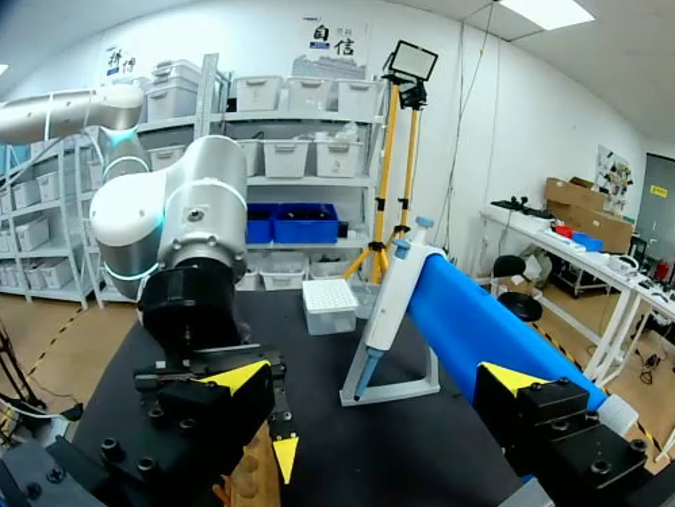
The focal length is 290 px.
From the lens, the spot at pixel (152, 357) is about 0.458 m away.
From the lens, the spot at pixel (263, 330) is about 0.584 m away.
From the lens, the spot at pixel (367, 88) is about 1.584 m away.
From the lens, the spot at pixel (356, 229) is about 2.069 m away.
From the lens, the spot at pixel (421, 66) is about 1.386 m away.
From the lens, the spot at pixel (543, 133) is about 2.348 m away.
